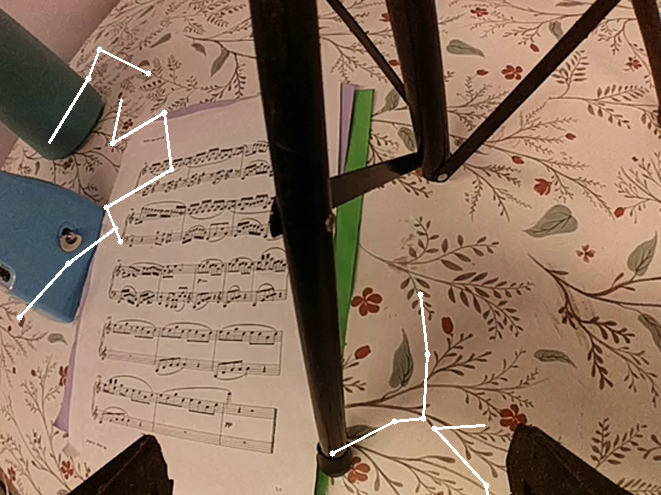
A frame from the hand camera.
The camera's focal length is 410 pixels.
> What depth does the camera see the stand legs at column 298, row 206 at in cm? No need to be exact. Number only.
9
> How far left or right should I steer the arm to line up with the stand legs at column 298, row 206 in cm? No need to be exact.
1 to the left
